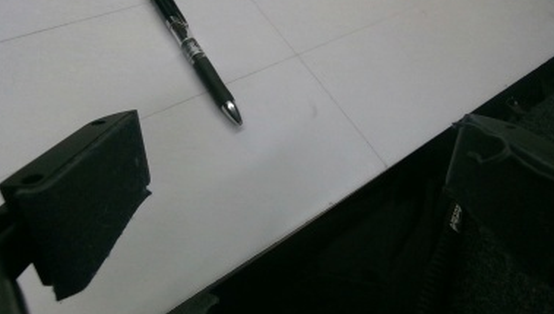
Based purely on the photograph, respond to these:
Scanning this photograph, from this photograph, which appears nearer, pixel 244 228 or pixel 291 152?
pixel 244 228

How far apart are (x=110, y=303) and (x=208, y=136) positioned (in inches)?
4.03

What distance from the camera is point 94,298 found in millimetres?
151

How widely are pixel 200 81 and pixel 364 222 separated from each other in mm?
167

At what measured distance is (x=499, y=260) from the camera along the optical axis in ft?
0.714

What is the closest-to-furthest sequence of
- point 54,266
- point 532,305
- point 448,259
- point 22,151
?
point 54,266 < point 22,151 < point 532,305 < point 448,259

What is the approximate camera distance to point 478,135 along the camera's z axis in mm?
75

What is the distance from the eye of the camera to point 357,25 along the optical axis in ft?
0.880

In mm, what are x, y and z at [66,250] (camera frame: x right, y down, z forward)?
(-42, 19, 63)

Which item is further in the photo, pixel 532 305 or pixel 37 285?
pixel 532 305

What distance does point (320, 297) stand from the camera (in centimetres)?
23.1

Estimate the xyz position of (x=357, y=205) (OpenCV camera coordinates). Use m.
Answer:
(0.066, 0.039, 0.260)

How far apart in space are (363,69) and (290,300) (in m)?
0.182

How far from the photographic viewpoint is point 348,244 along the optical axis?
24.6 cm

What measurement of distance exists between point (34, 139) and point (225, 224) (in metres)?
0.119

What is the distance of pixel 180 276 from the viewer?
0.162 m

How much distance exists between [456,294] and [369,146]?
0.125 m

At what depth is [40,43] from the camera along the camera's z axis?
20.5 cm

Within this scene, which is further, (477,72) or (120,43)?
(477,72)

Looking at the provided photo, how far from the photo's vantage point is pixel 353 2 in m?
0.281

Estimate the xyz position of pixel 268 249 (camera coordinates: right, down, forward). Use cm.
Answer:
(-0.5, 5.1, 17.7)

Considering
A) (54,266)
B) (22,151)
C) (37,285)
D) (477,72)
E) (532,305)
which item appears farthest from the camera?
(477,72)

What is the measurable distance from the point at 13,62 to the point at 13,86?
0.77 inches
